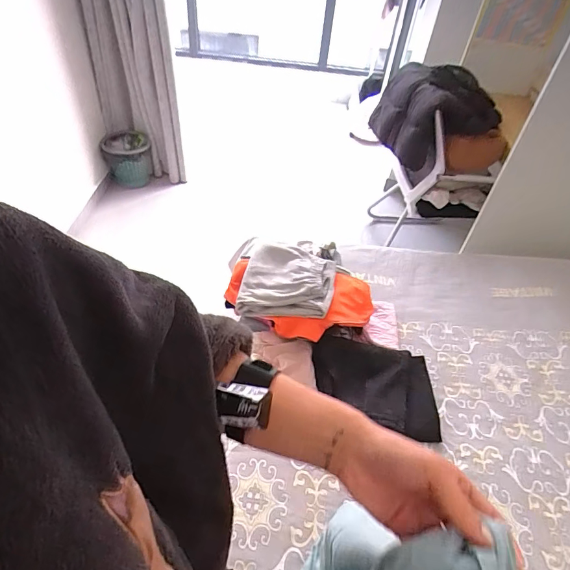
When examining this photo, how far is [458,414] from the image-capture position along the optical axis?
109.4 centimetres

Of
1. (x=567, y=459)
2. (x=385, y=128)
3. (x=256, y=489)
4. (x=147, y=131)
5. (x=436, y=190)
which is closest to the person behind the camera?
(x=256, y=489)

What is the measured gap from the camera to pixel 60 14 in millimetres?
2100

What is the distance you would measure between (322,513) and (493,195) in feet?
4.915

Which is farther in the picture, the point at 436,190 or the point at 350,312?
the point at 436,190

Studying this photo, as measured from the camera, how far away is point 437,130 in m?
1.585

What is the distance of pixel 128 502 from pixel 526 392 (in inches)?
47.48

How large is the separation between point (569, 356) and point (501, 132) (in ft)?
2.807

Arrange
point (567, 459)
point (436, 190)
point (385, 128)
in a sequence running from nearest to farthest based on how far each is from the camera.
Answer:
1. point (567, 459)
2. point (436, 190)
3. point (385, 128)

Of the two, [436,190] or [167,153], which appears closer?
[436,190]

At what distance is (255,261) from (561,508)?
3.132 feet

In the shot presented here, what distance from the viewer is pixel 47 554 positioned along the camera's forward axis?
0.617ft

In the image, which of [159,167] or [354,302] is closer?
[354,302]

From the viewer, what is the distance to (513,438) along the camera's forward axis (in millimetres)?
1059

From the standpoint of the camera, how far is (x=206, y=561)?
0.345m

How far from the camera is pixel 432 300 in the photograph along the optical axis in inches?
53.99

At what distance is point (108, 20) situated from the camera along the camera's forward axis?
7.509 ft

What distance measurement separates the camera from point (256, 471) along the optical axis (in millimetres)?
950

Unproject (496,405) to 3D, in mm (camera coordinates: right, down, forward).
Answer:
(576, 327, 1119)

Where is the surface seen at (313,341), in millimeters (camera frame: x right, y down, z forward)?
(79, 155, 1124)

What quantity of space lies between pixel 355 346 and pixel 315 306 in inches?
6.95

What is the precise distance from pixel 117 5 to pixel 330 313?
222.6 cm

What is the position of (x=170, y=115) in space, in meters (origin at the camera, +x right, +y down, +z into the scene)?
(-0.729, -1.080, 2.619)
